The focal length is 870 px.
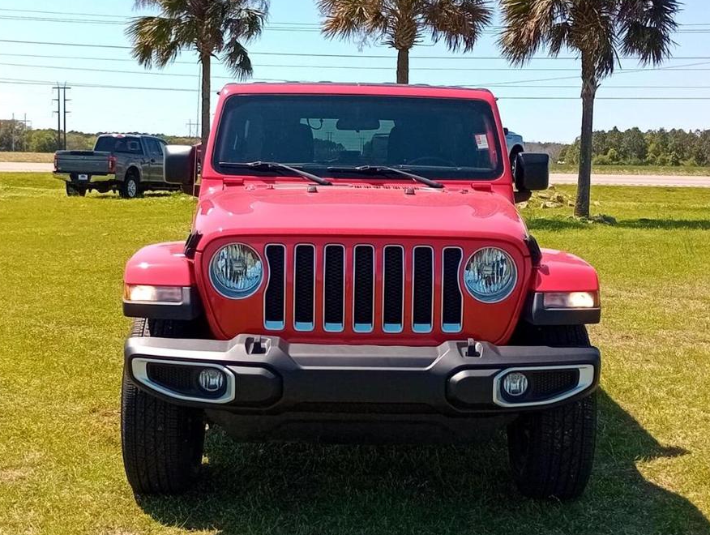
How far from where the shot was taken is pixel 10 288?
910cm

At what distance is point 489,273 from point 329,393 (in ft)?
2.61

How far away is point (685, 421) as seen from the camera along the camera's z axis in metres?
5.01

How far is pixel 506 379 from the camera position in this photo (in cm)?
313

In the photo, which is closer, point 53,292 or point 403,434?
point 403,434

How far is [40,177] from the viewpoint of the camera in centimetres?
3182

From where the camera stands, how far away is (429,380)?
10.1 ft

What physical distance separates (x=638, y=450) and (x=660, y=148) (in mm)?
77977

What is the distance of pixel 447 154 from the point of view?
15.0 ft

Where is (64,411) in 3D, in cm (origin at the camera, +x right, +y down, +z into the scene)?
(-167, 83, 500)

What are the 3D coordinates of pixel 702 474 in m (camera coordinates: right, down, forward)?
(1.67, 1.00, 4.17)

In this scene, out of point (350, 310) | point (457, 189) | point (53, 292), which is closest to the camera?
point (350, 310)

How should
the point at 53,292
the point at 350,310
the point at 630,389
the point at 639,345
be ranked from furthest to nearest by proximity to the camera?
the point at 53,292 → the point at 639,345 → the point at 630,389 → the point at 350,310

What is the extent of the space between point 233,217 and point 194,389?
2.27 feet

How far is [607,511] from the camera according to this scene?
12.2 feet

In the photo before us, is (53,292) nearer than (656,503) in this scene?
No

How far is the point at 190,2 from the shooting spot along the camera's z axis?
79.9 feet

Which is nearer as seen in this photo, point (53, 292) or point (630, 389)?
point (630, 389)

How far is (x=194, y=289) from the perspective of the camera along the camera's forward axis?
3.36 metres

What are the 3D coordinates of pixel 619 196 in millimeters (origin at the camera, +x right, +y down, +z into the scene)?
(8602, -2305, 28236)

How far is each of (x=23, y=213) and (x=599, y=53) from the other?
12342 millimetres

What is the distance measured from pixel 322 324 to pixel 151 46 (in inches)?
875

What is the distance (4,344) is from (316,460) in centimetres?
337
